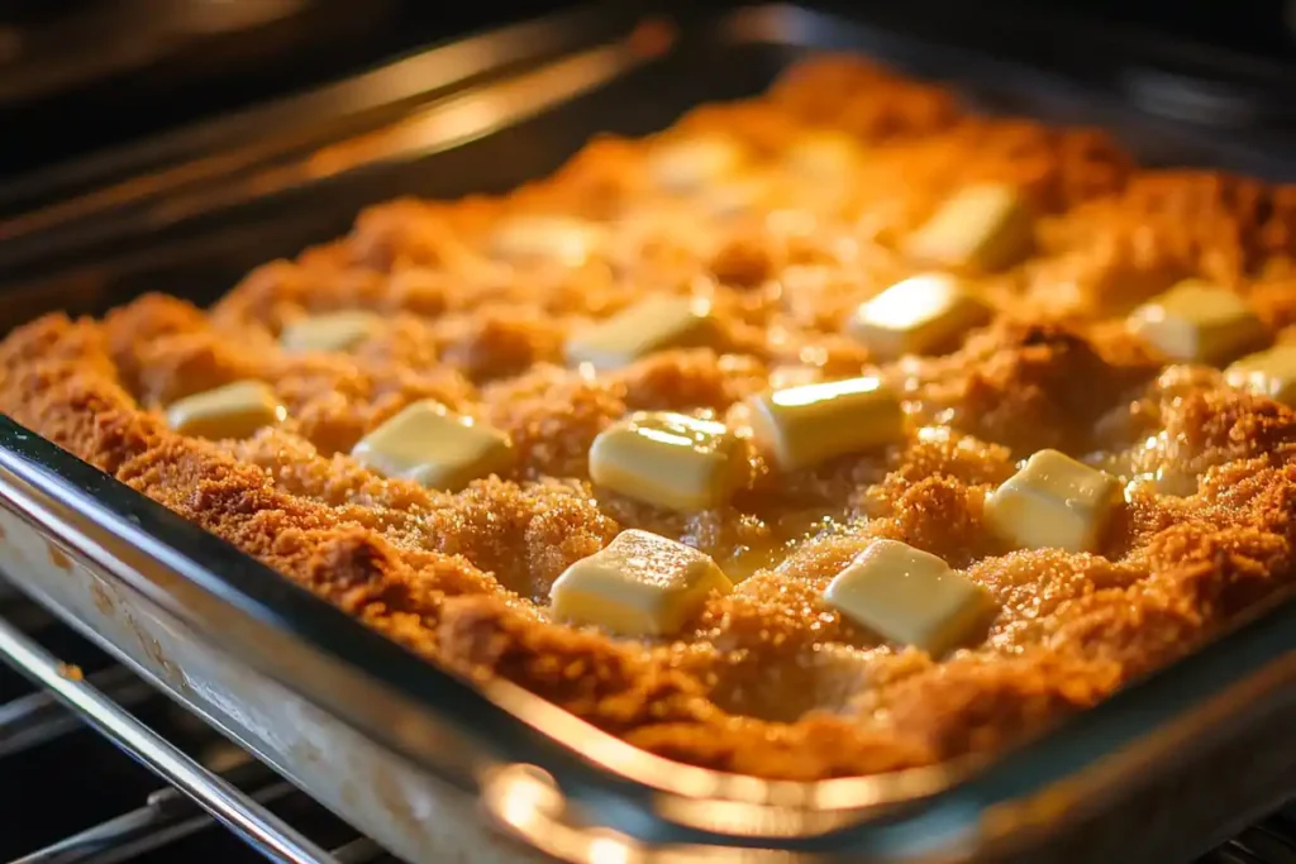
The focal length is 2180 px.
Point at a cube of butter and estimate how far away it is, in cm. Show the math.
Pixel: (638, 586)
Opposite edges: (549, 597), (724, 576)
Size in pixels = √((724 − 549)² + (597 − 576)²) = 176 px
Real size ≈ 2.8 cm
Depth = focal length × real size ÷ size in pixels = 2180 × 2.8 ÷ 176 = 34.7 cm
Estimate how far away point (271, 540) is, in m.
0.355
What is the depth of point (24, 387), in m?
0.413
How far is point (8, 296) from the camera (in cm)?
45.1
